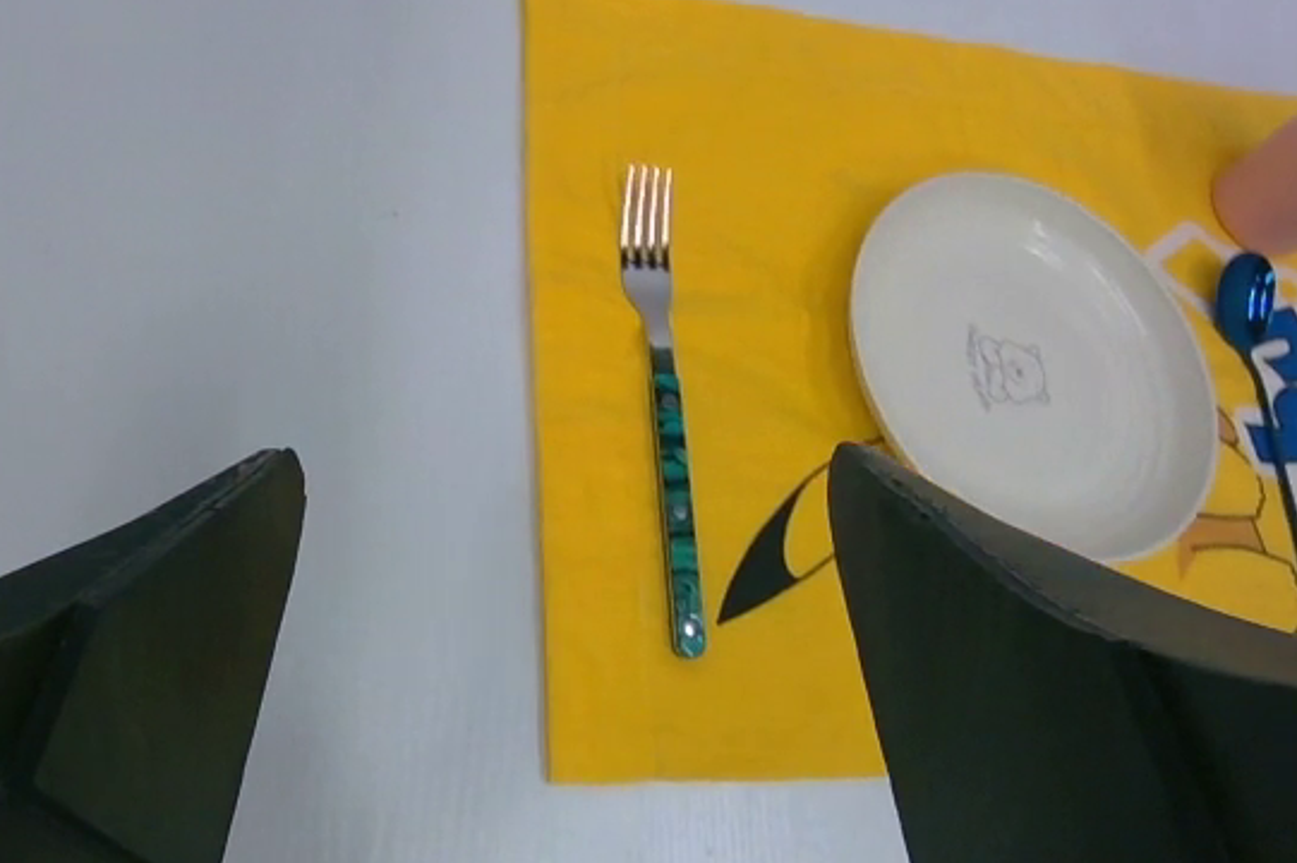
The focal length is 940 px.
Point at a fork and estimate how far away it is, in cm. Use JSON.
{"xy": [648, 183], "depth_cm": 44.9}
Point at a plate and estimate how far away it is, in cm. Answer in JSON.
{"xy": [1032, 367], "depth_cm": 46.1}
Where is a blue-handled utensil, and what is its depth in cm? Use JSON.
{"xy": [1245, 291], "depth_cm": 50.4}
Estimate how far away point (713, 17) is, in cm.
50.4
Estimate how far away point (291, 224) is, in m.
0.40
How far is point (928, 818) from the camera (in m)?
0.11
